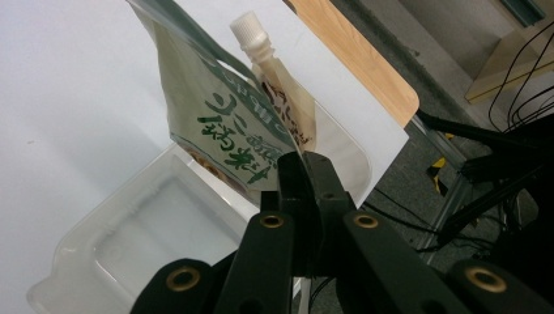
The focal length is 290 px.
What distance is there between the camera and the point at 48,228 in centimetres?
24.3

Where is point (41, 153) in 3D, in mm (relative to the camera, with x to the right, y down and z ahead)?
(-212, -3, 254)

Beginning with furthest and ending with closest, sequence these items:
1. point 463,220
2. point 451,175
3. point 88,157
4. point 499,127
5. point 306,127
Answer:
1. point 499,127
2. point 451,175
3. point 463,220
4. point 88,157
5. point 306,127

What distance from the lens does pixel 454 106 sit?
1356 millimetres

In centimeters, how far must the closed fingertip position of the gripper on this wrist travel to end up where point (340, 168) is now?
17.8

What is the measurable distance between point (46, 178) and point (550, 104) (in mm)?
1905

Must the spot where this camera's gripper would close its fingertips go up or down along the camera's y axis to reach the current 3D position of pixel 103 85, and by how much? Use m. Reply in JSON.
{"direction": "up", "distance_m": 0.078}

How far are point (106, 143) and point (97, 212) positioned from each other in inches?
2.61

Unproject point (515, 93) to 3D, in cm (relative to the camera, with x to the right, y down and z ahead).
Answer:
(122.1, -32.2, 143.9)

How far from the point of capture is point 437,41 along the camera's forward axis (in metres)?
1.43

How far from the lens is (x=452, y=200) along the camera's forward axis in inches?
47.15

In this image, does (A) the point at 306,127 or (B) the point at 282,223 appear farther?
(A) the point at 306,127

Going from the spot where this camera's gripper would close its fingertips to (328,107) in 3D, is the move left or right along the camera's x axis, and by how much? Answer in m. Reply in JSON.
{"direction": "right", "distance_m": 0.058}

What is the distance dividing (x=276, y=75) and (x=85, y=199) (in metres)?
0.21

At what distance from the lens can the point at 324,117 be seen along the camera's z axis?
0.25 metres

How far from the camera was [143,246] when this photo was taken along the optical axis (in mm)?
260

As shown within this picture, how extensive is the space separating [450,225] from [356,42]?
1.00 m

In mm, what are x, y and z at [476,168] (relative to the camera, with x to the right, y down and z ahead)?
(858, 50, 1210)

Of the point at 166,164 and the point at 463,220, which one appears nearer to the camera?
the point at 166,164

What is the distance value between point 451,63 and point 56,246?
169.4 centimetres

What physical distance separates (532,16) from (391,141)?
1169mm

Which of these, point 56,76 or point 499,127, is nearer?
point 56,76

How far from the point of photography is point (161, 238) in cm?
26.7

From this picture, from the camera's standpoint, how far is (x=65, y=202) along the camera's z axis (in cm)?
25.1

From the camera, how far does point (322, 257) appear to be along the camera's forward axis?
0.248 ft

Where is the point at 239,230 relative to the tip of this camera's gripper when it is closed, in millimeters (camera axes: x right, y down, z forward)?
(-46, 69, 178)

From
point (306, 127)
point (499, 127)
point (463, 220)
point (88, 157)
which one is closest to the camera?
point (306, 127)
